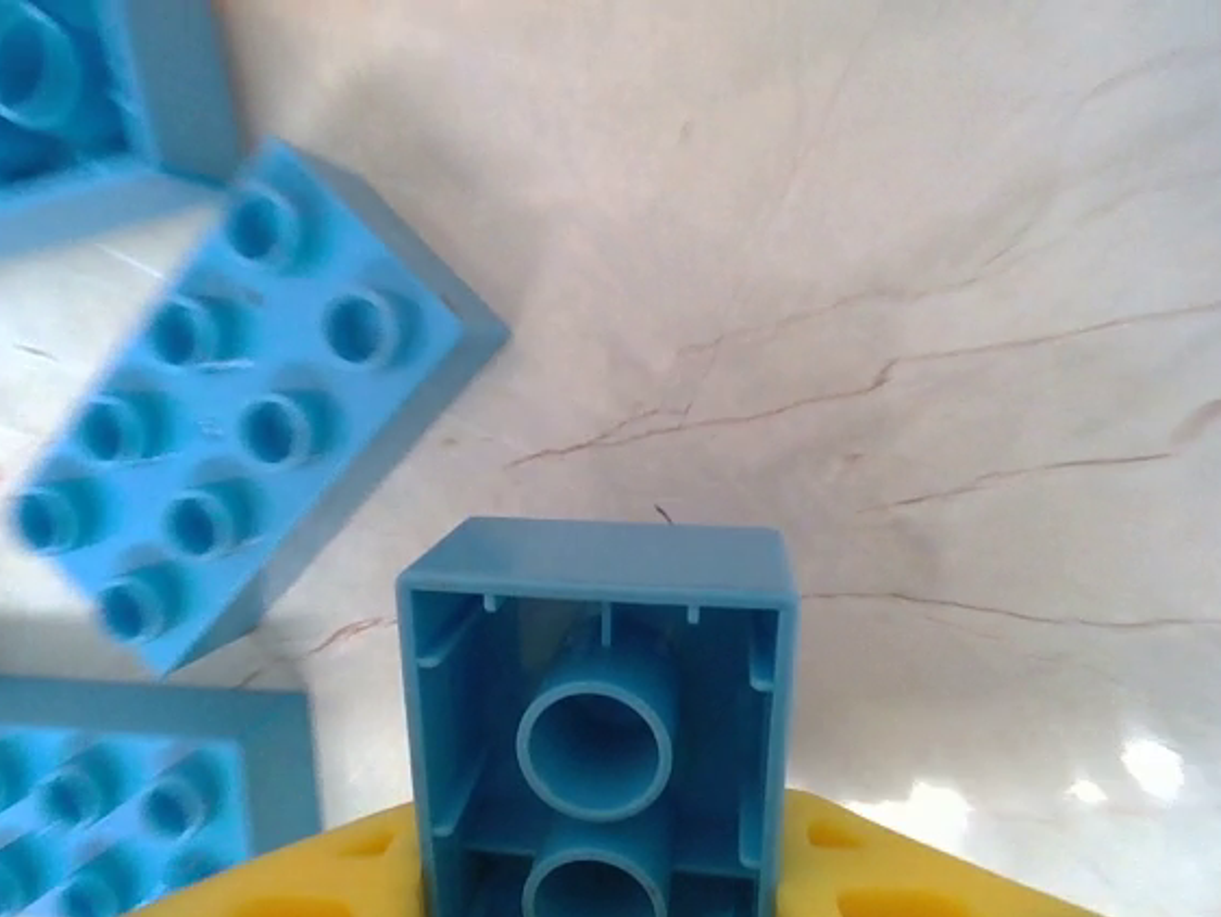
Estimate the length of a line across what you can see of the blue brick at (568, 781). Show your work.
Real size ≈ 2.9 cm
Endpoints: (416, 781), (783, 781)
Apparent size = 783 − 416 = 367 px
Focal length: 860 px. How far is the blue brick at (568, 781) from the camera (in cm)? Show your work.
Depth = focal length × real size / apparent size = 860 × 2.9 / 367 = 6.8 cm
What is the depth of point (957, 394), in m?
0.104
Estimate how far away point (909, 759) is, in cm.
11.3
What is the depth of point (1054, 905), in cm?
6.7
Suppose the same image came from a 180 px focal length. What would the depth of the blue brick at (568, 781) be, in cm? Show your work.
Depth = focal length × real size / apparent size = 180 × 2.9 / 367 = 1.4 cm
